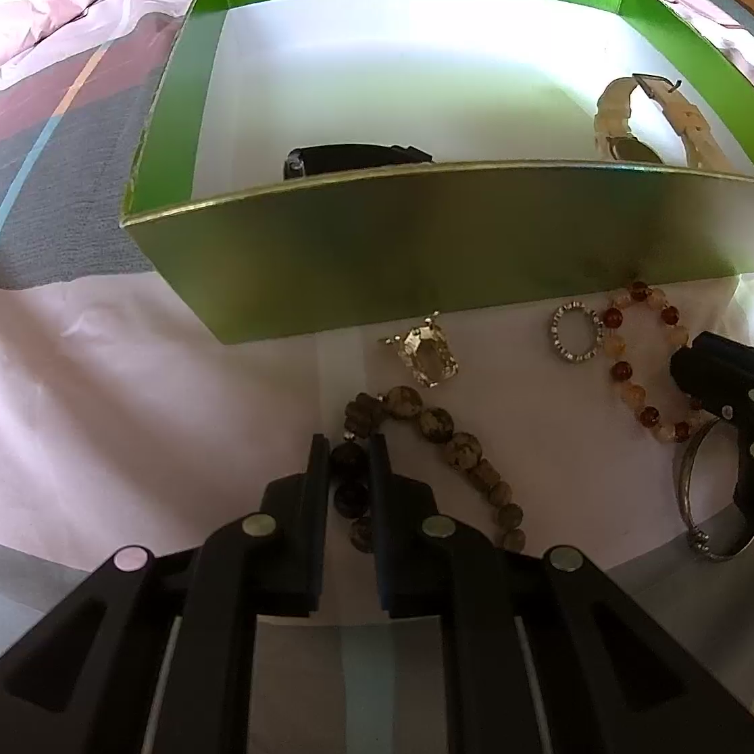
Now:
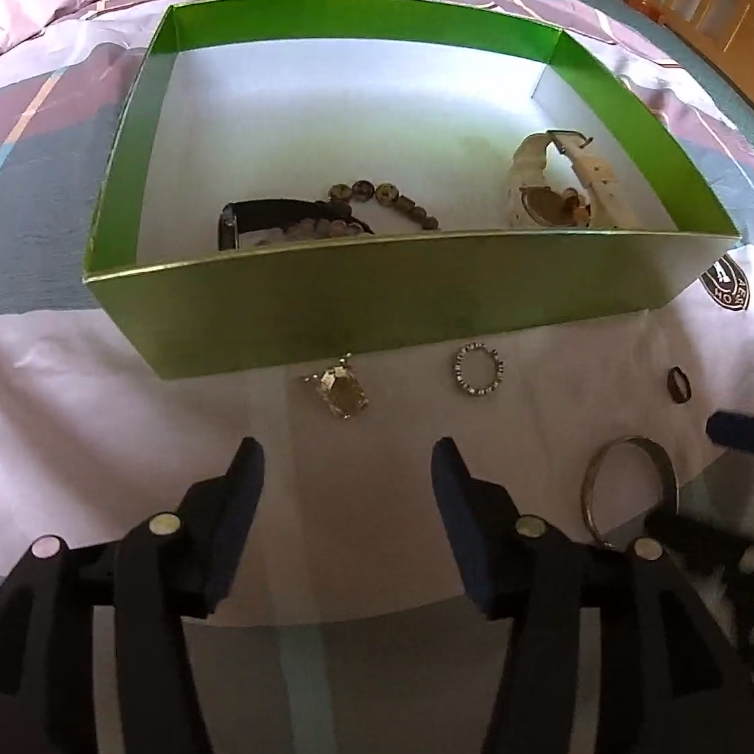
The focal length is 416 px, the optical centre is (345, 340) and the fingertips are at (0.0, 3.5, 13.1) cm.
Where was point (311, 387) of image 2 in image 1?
[393, 350]
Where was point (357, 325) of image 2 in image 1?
[441, 280]
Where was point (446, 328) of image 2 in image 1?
[537, 286]
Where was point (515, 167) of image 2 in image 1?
[599, 116]
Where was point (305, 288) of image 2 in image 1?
[384, 230]
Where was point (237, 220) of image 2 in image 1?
[304, 164]
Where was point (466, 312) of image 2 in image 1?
[557, 267]
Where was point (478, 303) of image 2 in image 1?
[569, 257]
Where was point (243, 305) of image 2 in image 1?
[311, 252]
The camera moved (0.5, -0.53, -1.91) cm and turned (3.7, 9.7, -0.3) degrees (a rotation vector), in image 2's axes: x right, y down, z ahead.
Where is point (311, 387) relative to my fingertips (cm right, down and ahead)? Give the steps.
In image 1: (393, 350)
Lens distortion: small
With the camera's turn undone = (393, 350) rotated by (-3.7, -9.7, 0.3) degrees = (322, 377)
Parallax in x = 322 - 311 = 11 px
Pixels from centre = 322 - 345 = -23 px
Depth = (focal length × move right - pixels from centre × move ahead) / parallax = (416 × 0.5 - (-23) × (-1.91)) / 11 = (208 - 43.93) / 11 = 164.07 / 11 = 14.9 cm
Right of the camera = (x - centre x) × depth / focal length = (311 - 345) × 14.9 / 416 = -1.2 cm
Down from the camera = (y - centre y) × depth / focal length = (387 - 340) × 14.9 / 416 = 1.7 cm
From the fingertips = (right, down, depth) - fingertips = (-1.2, 1.7, 14.9) - (0.0, 3.5, 13.1) = (-1.2, -1.8, 1.8) cm
Is that point where the fingertips would close? no
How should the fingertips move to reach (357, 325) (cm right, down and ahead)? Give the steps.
In image 1: (441, 280)
Lens distortion: too large to triangulate
Depth ≈ 14.2 cm
Right of the camera = (x - centre x) × depth / focal length = (357 - 345) × 14.2 / 416 = 0.4 cm
Down from the camera = (y - centre y) × depth / focal length = (325 - 340) × 14.2 / 416 = -0.5 cm
From the fingertips = (right, down, depth) - fingertips = (0.4, -0.5, 14.2) - (0.0, 3.5, 13.1) = (0.4, -4.0, 1.1) cm
Is that point where the fingertips would close? no
